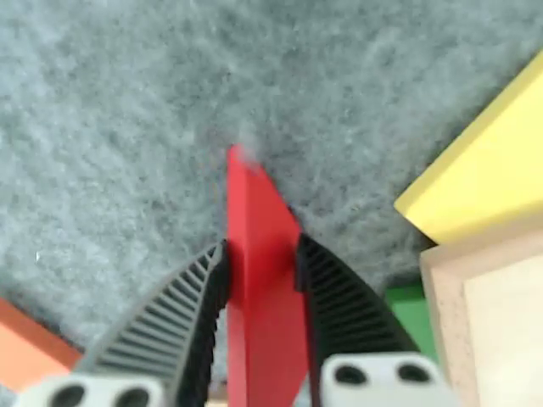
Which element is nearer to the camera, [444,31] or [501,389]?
[444,31]

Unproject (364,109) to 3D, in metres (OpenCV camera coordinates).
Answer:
(0.028, -0.028, 0.112)

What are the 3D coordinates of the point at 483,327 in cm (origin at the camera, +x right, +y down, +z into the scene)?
(7.7, 4.4, 13.8)

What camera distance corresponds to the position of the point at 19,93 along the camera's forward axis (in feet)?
0.353

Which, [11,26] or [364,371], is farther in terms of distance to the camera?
[11,26]

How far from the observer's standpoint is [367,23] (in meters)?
0.104

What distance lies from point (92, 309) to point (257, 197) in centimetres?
7.5

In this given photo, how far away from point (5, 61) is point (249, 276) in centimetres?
9.0

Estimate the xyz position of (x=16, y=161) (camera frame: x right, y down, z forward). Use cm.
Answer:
(-7.6, -1.3, 11.5)

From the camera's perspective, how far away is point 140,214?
12.3 centimetres

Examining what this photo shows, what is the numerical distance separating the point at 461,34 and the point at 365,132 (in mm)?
36

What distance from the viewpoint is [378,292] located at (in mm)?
139

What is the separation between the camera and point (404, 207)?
120mm

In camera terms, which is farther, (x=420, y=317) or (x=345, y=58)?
(x=420, y=317)

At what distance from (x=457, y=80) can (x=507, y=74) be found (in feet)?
0.047

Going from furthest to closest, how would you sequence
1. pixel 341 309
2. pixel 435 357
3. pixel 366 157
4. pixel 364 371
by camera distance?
pixel 435 357
pixel 366 157
pixel 341 309
pixel 364 371

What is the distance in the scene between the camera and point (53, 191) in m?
0.119

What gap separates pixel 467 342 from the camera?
0.129 m

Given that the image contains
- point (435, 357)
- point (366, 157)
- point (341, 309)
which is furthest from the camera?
point (435, 357)

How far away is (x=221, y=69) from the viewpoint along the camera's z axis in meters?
0.107

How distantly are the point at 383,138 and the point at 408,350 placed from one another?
62mm

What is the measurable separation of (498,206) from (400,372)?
7.1 cm

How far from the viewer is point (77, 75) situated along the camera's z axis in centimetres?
10.6
